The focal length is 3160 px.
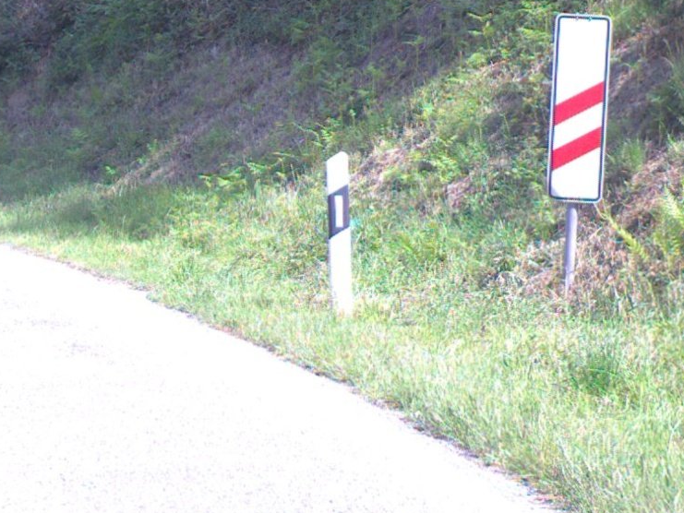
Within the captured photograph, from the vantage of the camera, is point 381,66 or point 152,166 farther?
point 152,166

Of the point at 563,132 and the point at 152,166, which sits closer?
the point at 563,132

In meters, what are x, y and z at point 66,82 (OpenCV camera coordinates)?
(-3.10, -1.94, 35.48)

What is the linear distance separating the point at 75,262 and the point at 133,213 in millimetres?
3927

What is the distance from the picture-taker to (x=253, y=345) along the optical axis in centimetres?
1730

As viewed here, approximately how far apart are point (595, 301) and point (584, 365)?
8.11 ft

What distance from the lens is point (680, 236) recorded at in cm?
1636

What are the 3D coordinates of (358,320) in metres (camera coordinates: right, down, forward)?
(0.09, 0.34, 16.93)

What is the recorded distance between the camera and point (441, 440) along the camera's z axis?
13153 millimetres

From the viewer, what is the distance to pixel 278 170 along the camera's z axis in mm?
26102

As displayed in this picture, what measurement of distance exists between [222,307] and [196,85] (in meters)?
11.6

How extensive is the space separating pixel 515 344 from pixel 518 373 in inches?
59.2

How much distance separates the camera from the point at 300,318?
17.8m

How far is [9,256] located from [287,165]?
2.75 metres

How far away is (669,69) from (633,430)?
25.4 ft

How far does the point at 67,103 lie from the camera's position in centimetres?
3478

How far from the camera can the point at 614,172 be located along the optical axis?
55.7ft

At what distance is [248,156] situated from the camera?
2729 centimetres

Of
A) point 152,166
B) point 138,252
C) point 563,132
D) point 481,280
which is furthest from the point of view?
point 152,166

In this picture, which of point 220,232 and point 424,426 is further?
point 220,232

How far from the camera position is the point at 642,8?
68.1 feet

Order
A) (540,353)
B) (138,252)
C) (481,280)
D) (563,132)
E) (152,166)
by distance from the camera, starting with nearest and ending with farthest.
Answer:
1. (540,353)
2. (481,280)
3. (563,132)
4. (138,252)
5. (152,166)

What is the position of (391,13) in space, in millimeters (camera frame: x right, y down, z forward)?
(437, -2114, 27698)
